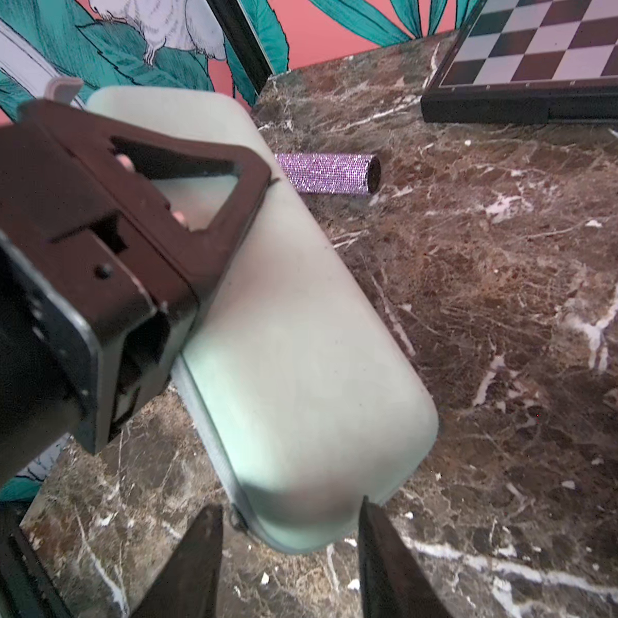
### Report the horizontal and vertical correction that brings the gripper in line with the glittery microphone. Give it in meters. Positive means left and down.
(-0.026, -0.050)

### distance from camera to the glittery microphone, in meters?
0.381

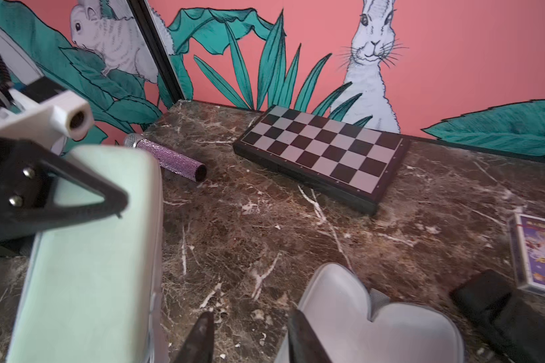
### distance from camera to the glittery microphone, in meters?
0.445

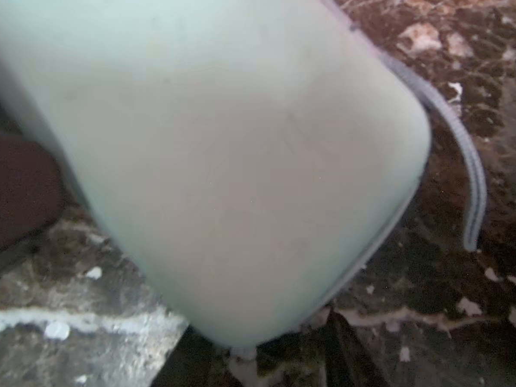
### distance from camera to the grey strap, in meters?
0.111

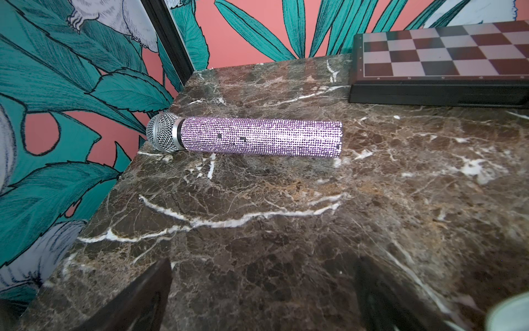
### distance from camera to the glittery pink microphone, in meters?
0.208

